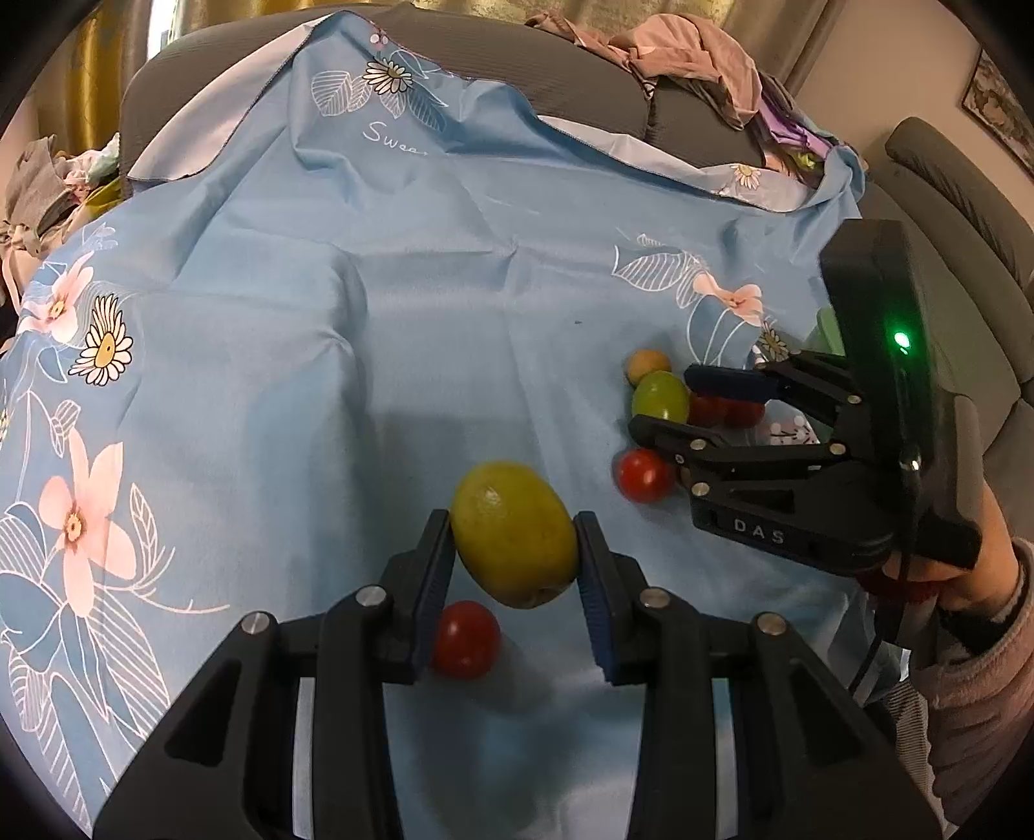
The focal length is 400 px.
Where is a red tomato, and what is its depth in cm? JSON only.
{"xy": [468, 640], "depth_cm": 12.0}
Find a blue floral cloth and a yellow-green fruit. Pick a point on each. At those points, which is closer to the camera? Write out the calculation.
Blue floral cloth: pixel (404, 284), depth ≈ 22.0 cm
Yellow-green fruit: pixel (511, 526), depth ≈ 9.9 cm
Compare the depths: 9.9 < 22.0
Closer to the camera: yellow-green fruit
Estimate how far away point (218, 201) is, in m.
0.224
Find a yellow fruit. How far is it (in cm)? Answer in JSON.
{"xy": [640, 362], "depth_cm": 23.3}
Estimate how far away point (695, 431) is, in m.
0.166
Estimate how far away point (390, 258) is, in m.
0.209
